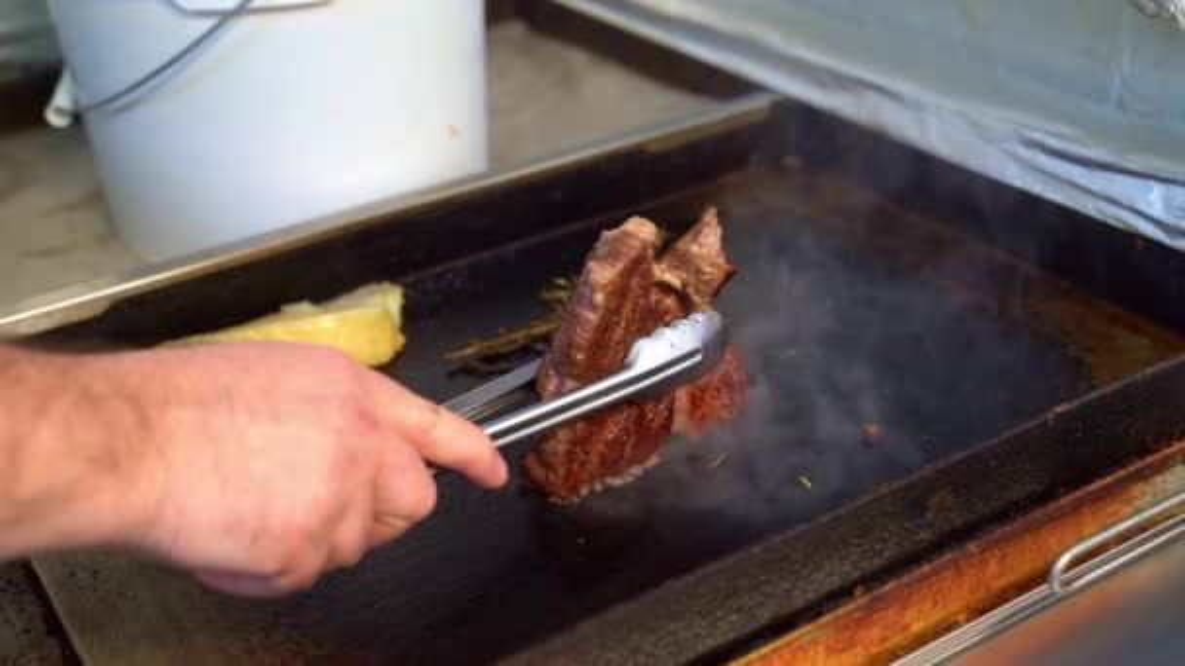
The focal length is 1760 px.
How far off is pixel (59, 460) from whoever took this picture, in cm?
60.5 cm
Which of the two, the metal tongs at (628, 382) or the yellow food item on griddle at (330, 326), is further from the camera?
the yellow food item on griddle
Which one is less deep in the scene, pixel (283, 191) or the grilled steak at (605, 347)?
the grilled steak at (605, 347)
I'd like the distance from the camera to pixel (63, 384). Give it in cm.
61.7 cm
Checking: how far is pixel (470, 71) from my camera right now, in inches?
42.1 in
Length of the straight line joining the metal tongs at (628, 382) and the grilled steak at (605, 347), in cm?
5.8 cm
